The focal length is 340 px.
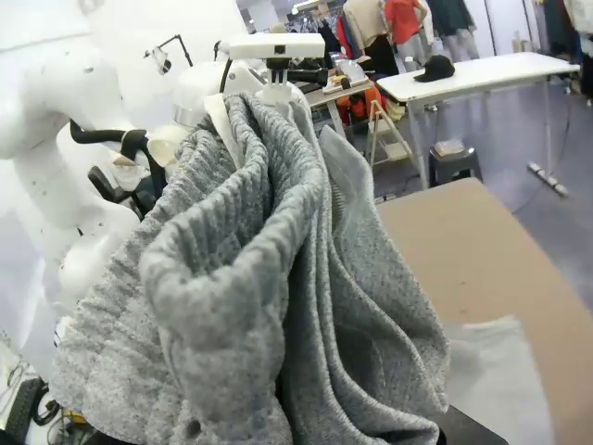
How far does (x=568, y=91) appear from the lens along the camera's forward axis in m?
2.771

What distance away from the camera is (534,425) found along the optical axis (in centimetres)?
27.4

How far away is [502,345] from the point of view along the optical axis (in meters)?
0.382

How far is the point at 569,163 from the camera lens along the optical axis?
6.141ft

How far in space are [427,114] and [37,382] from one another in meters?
4.007

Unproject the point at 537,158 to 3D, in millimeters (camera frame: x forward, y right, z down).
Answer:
(2073, 1854, -571)

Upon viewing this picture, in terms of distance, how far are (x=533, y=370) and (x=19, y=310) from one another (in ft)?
3.447

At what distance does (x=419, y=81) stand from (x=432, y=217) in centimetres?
125.7

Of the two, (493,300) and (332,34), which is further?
(332,34)

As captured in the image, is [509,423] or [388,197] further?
[388,197]

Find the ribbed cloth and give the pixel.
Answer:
(250, 268)

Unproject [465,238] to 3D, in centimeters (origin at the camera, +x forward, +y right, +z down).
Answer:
(57.6, 31.6, 1.2)

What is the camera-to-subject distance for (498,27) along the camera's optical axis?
375.2 cm

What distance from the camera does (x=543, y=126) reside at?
2404 mm

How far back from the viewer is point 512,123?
2.642 meters

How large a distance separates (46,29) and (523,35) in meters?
5.762

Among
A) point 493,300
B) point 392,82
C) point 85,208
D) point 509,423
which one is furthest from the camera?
point 392,82

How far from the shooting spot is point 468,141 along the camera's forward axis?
8.734ft
